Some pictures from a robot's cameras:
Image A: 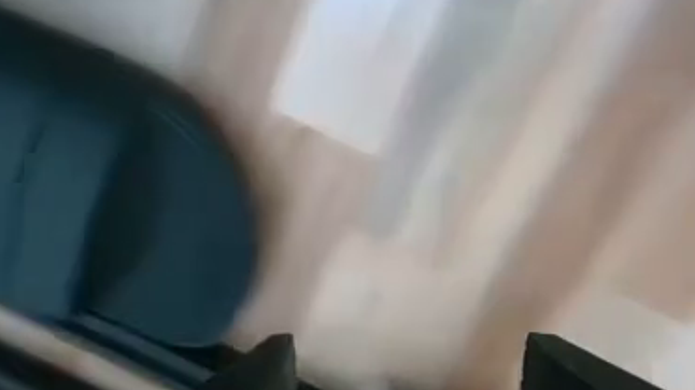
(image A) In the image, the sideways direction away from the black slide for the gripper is right.
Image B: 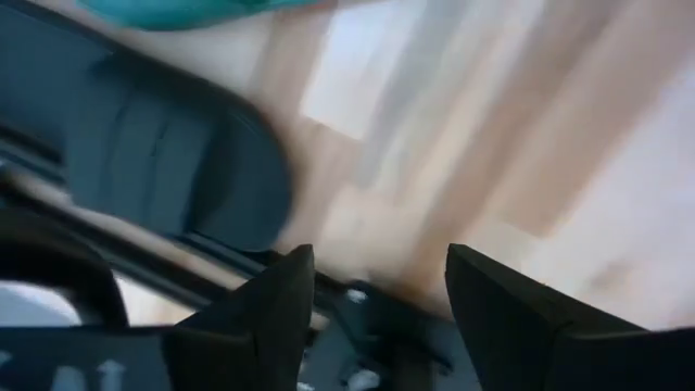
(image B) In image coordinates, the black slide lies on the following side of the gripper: left.
